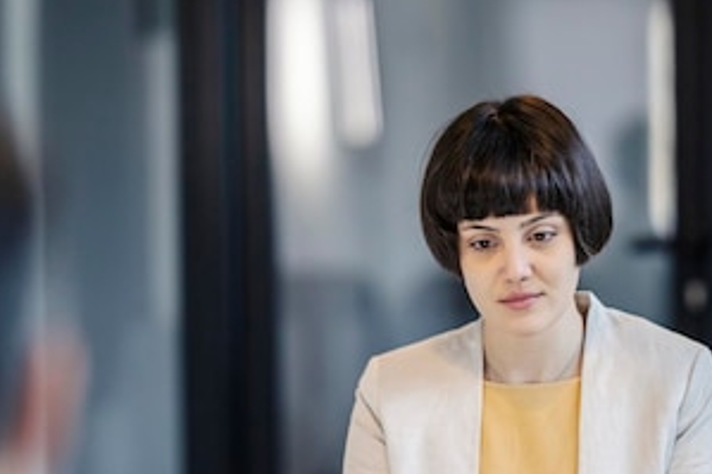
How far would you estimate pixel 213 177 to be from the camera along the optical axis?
308 inches

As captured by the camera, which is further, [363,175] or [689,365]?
[363,175]

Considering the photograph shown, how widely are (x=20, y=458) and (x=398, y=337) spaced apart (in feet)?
18.7

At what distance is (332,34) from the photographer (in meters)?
7.83

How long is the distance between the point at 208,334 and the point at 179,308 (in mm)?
96

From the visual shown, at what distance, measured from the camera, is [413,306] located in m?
7.75

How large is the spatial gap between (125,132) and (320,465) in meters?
0.85

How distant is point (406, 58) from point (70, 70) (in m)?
0.76

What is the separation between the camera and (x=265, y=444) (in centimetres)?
789

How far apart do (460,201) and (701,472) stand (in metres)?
0.50

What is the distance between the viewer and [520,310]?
4931 mm

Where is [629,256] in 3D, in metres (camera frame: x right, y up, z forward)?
(0.57, -0.04, 7.55)

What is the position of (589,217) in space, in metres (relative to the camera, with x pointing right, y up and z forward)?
(0.32, 0.03, 4.97)

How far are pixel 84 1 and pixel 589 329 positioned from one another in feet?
10.2

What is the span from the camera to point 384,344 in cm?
778

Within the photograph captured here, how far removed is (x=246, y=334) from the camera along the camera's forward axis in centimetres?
793

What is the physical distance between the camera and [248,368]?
793 cm

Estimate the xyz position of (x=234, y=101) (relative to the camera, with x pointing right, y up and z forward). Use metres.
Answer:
(-0.26, 0.30, 7.89)

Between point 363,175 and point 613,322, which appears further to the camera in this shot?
point 363,175

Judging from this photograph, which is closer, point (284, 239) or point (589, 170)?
point (589, 170)

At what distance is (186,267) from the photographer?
25.8 ft
